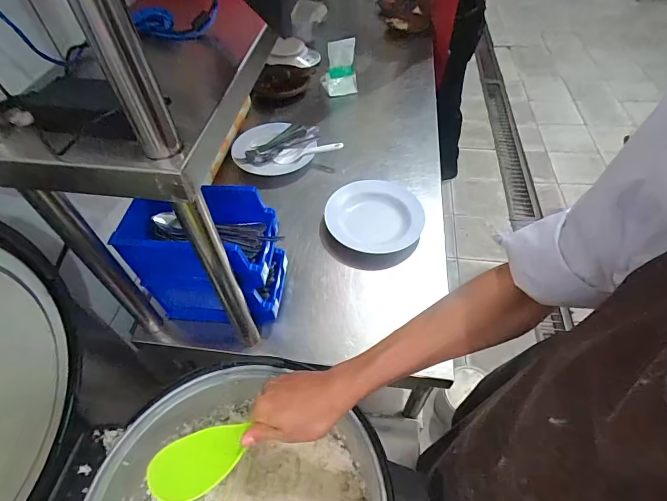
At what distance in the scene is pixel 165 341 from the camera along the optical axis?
736 millimetres

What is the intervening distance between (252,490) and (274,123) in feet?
2.895

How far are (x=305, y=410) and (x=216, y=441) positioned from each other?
115 mm

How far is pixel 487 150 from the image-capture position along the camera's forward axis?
246.9cm

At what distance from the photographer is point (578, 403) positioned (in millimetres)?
238

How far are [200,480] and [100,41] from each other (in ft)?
1.382

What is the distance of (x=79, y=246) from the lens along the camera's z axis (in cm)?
52.7

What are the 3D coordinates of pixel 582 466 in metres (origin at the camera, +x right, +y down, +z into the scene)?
(0.149, 0.129, 0.224)

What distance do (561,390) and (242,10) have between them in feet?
1.802

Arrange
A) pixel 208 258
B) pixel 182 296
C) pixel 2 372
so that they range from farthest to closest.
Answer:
pixel 182 296, pixel 208 258, pixel 2 372

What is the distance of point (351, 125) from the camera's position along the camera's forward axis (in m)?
1.101

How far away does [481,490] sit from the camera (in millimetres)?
360

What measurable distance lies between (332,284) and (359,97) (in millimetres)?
731

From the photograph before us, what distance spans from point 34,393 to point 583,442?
475mm

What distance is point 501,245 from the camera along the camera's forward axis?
1855 mm

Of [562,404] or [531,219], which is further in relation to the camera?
[531,219]

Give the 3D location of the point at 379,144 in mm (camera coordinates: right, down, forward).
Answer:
(133, -305, 1085)

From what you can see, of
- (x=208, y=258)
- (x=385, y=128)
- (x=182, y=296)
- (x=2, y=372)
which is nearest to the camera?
(x=2, y=372)

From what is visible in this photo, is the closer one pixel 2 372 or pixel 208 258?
pixel 2 372

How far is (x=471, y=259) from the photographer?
1.838 meters

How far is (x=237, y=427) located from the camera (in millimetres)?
433

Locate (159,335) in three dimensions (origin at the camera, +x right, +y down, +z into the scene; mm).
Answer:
(-340, 165, 733)

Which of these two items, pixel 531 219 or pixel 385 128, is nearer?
pixel 385 128
